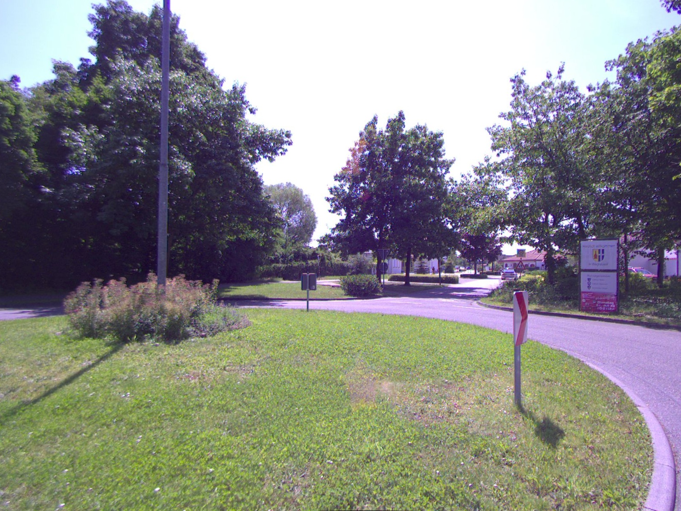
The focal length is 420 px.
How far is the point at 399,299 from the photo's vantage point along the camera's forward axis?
1831cm

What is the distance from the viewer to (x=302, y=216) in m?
56.0

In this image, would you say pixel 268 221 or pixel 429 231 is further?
pixel 429 231

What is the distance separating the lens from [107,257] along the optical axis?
24.7 m

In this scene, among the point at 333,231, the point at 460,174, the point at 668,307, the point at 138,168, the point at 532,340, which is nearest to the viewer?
the point at 532,340

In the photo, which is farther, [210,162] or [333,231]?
[333,231]

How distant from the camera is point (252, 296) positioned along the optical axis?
20201 millimetres

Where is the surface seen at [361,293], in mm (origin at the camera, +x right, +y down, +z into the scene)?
(1101, 1934, 22045)

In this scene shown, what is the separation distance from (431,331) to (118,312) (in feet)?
17.3

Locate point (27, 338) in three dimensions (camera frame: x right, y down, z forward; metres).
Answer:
(-4.31, 1.10, 6.10)

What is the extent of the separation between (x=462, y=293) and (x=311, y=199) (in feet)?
109

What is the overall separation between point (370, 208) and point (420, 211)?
5613 mm

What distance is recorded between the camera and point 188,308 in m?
6.91

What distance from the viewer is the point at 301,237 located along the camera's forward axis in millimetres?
48497

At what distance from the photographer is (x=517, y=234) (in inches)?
867

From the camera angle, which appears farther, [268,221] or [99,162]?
[268,221]

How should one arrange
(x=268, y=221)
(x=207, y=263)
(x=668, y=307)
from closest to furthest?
(x=668, y=307) < (x=268, y=221) < (x=207, y=263)

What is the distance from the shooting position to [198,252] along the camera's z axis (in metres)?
30.2

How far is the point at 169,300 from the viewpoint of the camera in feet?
21.0

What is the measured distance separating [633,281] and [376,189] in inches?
679

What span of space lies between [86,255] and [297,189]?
3097 cm

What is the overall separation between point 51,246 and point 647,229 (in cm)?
2883

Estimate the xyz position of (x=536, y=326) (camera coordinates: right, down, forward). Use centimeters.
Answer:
(492, 171, 1023)
